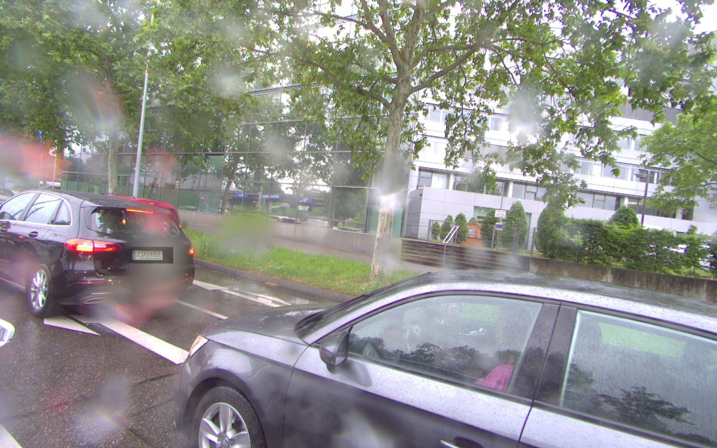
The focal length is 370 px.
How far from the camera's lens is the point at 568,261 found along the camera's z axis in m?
15.6

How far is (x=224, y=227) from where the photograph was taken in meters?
27.0

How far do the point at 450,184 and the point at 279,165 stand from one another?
2196cm

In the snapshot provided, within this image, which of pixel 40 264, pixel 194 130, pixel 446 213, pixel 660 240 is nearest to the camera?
pixel 40 264

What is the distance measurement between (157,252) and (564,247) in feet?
51.4

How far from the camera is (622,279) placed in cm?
1442

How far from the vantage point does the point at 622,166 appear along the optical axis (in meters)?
8.28

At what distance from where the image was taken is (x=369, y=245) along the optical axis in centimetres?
2036

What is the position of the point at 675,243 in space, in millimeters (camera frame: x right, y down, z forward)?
(11947, 335, 13958)

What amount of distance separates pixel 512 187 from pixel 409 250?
1203 inches

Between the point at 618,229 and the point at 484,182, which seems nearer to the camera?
the point at 484,182

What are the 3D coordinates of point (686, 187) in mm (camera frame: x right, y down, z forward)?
(21149, -2867, 23893)

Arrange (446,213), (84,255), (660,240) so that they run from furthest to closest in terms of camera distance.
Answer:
(446,213), (660,240), (84,255)

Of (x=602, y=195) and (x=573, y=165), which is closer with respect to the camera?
(x=573, y=165)

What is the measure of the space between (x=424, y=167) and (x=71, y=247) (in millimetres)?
41533

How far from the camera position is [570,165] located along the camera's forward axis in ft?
28.3

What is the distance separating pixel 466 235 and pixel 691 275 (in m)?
15.6

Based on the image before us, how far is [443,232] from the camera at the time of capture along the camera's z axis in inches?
1284

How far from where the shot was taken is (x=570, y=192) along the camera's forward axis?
8580mm

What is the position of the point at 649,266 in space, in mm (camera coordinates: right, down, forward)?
(11148, 1198, 14200)

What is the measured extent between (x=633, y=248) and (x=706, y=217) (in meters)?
40.9

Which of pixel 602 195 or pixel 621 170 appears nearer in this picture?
pixel 621 170

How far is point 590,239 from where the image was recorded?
15158 millimetres
